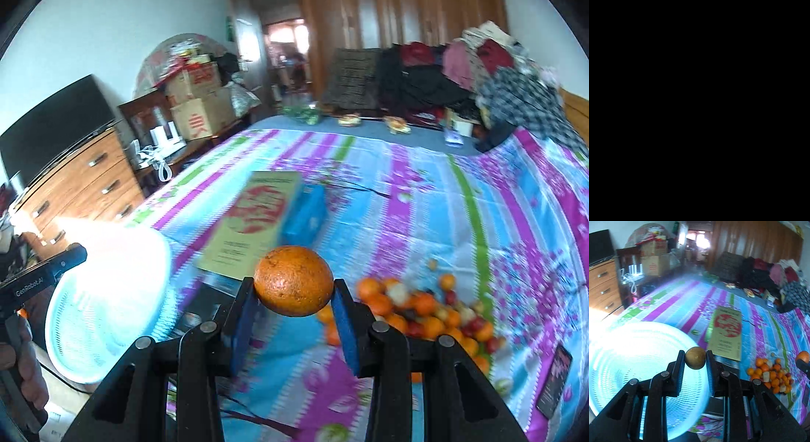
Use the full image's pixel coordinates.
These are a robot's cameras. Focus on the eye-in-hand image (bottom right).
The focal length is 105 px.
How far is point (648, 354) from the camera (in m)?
0.332
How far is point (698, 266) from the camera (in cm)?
211.6
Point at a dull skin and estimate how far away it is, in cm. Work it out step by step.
Position in the image: (695, 358)
Opposite edges: (695, 346), (695, 369)
Span in pixels = 369 - 346 = 23 px
Actual span ~ 2.6 cm
Depth = focal length * actual span / span in pixels = 105 * 2.6 / 23 = 11.9 cm
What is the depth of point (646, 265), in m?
1.237
